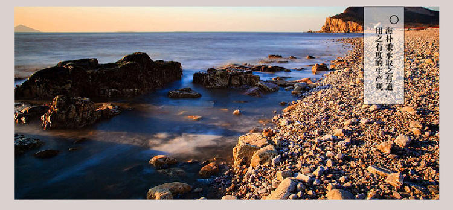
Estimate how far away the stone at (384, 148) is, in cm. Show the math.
Edge pixels: (376, 147), (392, 147)
True span: about 25.8 cm
Span in pixels = 392 - 376 = 16 px
Focal length: about 270 px
Distance = focal length * true span / span in pixels = 270 * 25.8 / 16 = 435.4 cm
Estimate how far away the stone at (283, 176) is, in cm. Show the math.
Edge pixels: (276, 176), (291, 174)
True span: about 23.4 cm
Span in pixels = sqrt((291 - 276)^2 + (176 - 174)^2) = 15 px
Distance = focal length * true span / span in pixels = 270 * 23.4 / 15 = 421.2 cm
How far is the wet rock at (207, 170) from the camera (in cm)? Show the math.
Edge pixels: (198, 173), (219, 166)
True span: about 38.9 cm
Span in pixels = sqrt((219 - 198)^2 + (173 - 166)^2) = 22 px
Distance = focal length * true span / span in pixels = 270 * 38.9 / 22 = 477.4 cm
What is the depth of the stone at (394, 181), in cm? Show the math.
Edge pixels: (385, 180), (403, 180)
True span: about 24.2 cm
Span in pixels = 403 - 385 = 18 px
Distance = focal length * true span / span in pixels = 270 * 24.2 / 18 = 363.0 cm
